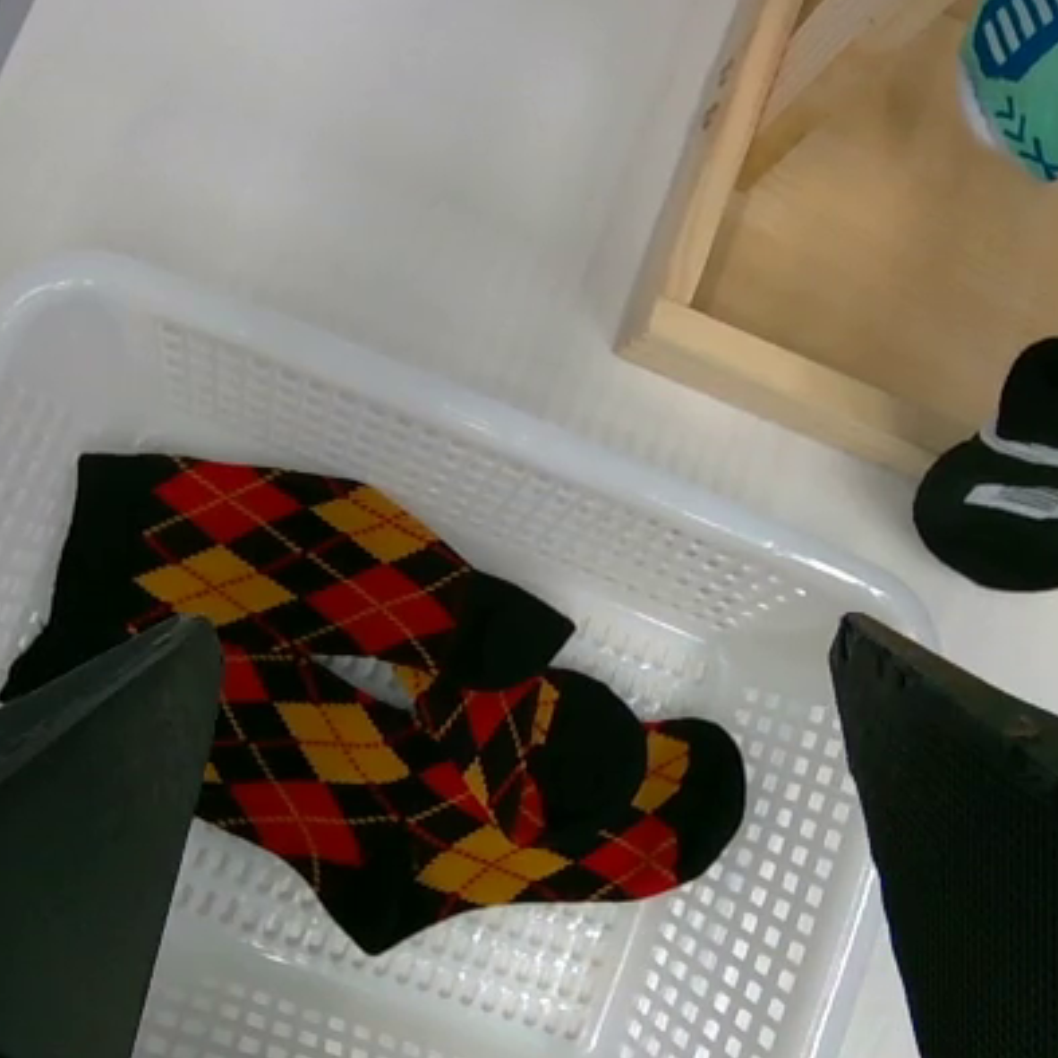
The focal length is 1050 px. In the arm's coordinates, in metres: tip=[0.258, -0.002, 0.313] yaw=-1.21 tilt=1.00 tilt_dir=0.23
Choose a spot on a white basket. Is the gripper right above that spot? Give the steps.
White basket: pixel (669, 1021)
Spot straight below the gripper: (388, 634)
Error right in the image ~ 0.111 m
Error up in the image ~ -0.153 m
Image right, in the arm's axes = (cos(yaw), sin(yaw)) = (cos(-1.21), sin(-1.21)) = (0.353, -0.936)
Image up, in the arm's axes = (-sin(yaw), cos(yaw)) = (0.936, 0.353)
Move = error right * image right + error up * image up = 0.111 * (0.353, -0.936) + (-0.153) * (0.936, 0.353) = (-0.104, -0.158) m
Goal = tip + move = (0.258, -0.002) + (-0.104, -0.158) = (0.154, -0.160) m
Length of the move = sqrt((-0.104)**2 + (-0.158)**2) = 0.189 m
Lined up (within 0.02 m)? 0.189 >= 0.02, so no
